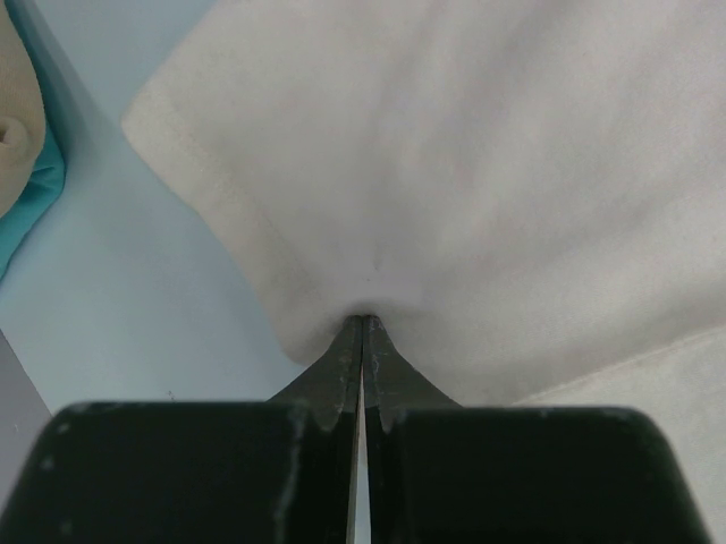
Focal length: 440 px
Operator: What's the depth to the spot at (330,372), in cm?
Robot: Roughly 9.4 centimetres.
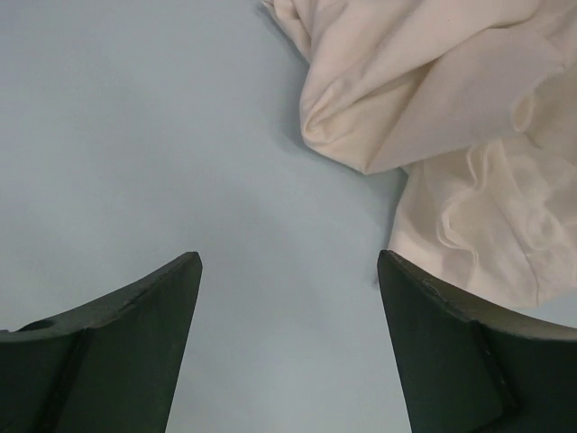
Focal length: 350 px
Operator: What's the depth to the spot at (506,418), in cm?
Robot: Roughly 6.7 centimetres.
